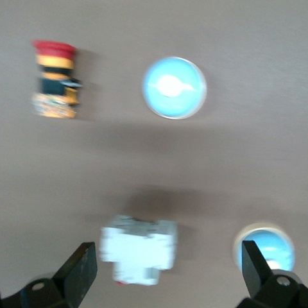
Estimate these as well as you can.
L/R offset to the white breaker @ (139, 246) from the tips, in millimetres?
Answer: The arm's lateral step to align the jaws with the white breaker @ (139, 246) is 38 mm to the left.
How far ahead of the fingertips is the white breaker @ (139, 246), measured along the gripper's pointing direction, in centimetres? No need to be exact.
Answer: Depth-wise, along the approach, the white breaker @ (139, 246) lies in front of the fingers by 10 cm.
